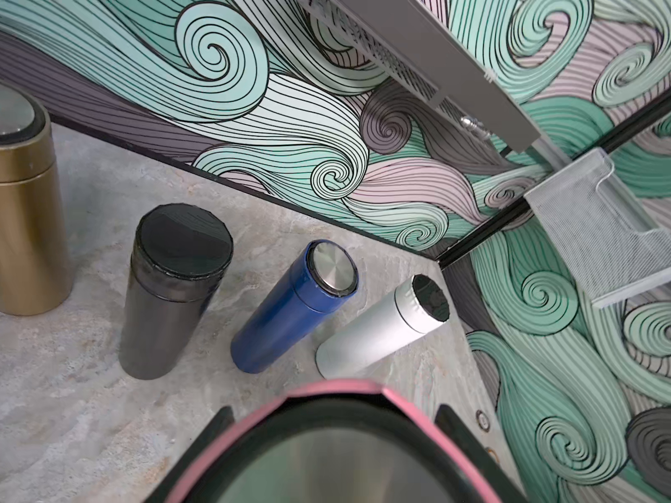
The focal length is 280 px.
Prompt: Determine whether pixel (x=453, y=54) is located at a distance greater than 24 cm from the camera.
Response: Yes.

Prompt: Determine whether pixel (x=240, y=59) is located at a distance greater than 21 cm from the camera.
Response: Yes.

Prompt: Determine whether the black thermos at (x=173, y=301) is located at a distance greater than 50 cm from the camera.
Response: No.

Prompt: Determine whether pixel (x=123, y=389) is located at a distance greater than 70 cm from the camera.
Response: No.

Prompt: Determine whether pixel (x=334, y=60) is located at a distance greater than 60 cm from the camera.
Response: No.

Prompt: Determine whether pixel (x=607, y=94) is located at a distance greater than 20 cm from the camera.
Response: Yes.

